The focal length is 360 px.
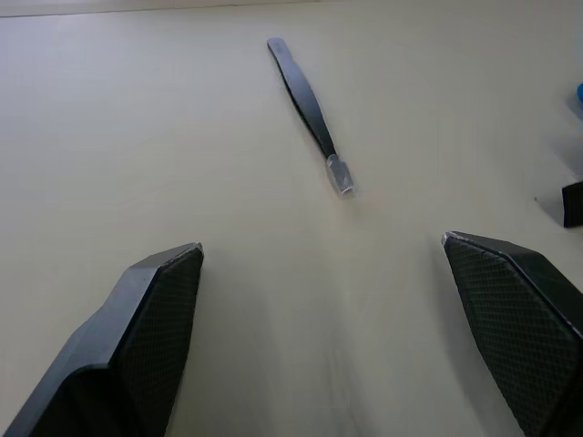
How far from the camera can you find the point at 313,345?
0.09 metres

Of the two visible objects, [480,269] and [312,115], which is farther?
[312,115]

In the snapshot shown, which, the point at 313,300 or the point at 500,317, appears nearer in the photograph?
the point at 500,317

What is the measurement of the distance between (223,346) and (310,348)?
0.02 metres

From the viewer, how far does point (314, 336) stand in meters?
0.09

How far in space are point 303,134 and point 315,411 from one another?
0.09m

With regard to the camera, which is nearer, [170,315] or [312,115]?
[170,315]

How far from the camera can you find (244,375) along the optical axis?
0.09 meters

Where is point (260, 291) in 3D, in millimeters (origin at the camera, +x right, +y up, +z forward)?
(-9, -21, 100)

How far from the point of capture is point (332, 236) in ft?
0.36

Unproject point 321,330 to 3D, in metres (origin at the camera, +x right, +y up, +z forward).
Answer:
(0.008, -0.029, 0.094)

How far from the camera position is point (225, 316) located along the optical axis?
0.09 meters

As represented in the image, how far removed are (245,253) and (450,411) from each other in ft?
0.22

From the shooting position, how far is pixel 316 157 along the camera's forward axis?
129 millimetres

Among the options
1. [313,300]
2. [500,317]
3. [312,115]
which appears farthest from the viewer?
[312,115]

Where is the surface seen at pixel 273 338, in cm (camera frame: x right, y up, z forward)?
(-0.4, -3.1, 9.3)

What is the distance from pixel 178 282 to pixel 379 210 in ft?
0.22

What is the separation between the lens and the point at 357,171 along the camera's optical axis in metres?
0.13

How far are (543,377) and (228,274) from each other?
74 mm

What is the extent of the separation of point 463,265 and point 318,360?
43 mm

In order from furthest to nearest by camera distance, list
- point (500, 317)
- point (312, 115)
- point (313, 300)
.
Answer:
point (312, 115), point (313, 300), point (500, 317)

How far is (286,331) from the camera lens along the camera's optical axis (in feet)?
0.31

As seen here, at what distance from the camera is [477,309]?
0.08 meters
